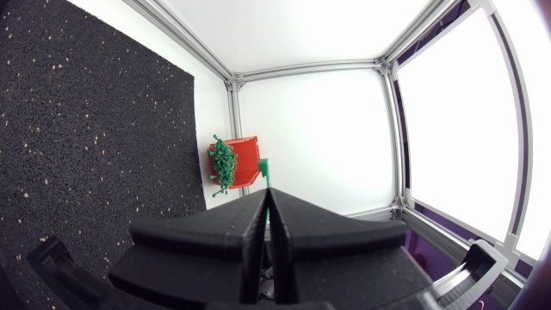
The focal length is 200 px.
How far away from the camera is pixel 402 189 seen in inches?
29.98

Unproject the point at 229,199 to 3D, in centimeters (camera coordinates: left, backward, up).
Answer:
(14.6, -71.9, -22.8)

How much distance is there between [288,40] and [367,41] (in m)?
0.321

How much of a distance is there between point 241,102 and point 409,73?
77.2 centimetres

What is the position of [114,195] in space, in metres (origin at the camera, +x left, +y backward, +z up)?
(0.223, -0.214, -0.080)

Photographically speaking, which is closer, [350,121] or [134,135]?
[134,135]

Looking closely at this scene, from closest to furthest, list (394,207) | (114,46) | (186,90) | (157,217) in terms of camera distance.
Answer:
(114,46) < (157,217) < (186,90) < (394,207)

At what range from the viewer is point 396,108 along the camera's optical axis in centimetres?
77.4

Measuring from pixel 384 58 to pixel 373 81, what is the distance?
0.132 m

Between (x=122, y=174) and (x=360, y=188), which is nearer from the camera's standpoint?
(x=122, y=174)

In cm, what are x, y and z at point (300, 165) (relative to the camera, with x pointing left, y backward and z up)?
(-14.7, -86.2, -11.4)

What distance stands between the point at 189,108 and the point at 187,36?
200 mm

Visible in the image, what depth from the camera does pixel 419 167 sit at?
2.076 feet

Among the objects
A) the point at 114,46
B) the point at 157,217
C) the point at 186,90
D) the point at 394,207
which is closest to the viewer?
the point at 114,46

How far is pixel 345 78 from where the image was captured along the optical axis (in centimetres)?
83.4

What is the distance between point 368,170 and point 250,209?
89.6 cm

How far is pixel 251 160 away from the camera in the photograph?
77.7 centimetres

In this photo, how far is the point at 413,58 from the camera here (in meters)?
0.555

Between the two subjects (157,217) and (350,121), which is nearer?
(157,217)

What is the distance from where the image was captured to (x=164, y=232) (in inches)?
1.48

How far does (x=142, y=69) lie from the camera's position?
30.0 cm

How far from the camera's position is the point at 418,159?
25.20 inches

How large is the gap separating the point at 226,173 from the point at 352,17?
1.949 feet
